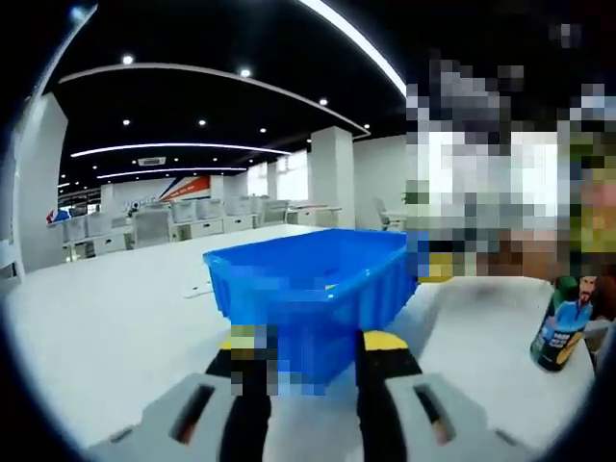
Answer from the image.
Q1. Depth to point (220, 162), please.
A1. Approximately 582.5 centimetres.

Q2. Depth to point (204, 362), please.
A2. Approximately 14.5 centimetres.

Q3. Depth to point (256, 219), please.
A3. Approximately 263.1 centimetres.

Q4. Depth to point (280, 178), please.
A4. Approximately 591.1 centimetres.

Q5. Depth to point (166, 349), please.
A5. Approximately 14.6 centimetres.

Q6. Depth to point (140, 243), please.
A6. Approximately 150.2 centimetres.

